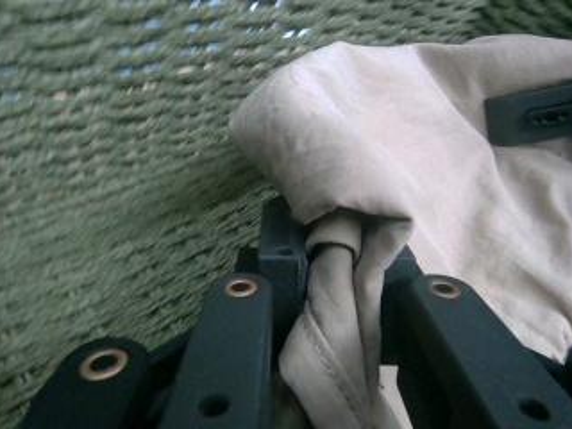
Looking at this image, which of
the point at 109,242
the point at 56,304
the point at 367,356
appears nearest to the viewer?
the point at 367,356

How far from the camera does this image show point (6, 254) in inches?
6.31

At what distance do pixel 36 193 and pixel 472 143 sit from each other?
197 millimetres

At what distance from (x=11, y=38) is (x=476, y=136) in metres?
0.187

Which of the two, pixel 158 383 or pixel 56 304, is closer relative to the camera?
pixel 158 383

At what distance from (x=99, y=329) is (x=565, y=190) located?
215mm

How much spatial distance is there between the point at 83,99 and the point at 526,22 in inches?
11.40

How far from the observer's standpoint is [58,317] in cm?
15.2

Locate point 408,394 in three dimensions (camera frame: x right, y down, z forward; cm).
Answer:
(2.3, 3.4, 7.4)

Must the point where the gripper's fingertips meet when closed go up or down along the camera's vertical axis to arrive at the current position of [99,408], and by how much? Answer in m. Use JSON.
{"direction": "down", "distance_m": 0.018}

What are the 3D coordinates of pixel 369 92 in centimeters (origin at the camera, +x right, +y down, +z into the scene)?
(3.3, -4.9, 15.6)

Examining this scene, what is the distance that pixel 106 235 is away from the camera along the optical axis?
177 mm

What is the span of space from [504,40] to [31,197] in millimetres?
228

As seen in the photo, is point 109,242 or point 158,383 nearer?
point 158,383

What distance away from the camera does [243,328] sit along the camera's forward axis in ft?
0.208

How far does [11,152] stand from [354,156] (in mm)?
133

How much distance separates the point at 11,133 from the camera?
5.51 inches

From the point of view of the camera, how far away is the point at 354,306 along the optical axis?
8.2cm

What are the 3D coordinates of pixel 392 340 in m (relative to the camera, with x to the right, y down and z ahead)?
(0.022, 0.026, 0.081)

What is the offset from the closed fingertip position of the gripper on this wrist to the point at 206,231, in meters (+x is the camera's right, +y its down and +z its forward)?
(-0.048, 0.001, 0.078)

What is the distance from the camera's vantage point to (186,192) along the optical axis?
202mm

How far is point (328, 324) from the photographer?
7.9 cm

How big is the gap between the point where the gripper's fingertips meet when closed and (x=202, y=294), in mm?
79

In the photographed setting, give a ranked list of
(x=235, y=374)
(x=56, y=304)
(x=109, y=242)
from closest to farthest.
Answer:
1. (x=235, y=374)
2. (x=56, y=304)
3. (x=109, y=242)

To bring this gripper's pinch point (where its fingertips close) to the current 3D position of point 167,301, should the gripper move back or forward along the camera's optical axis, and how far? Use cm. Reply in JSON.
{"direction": "forward", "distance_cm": 5.3}

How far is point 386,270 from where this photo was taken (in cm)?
8.5
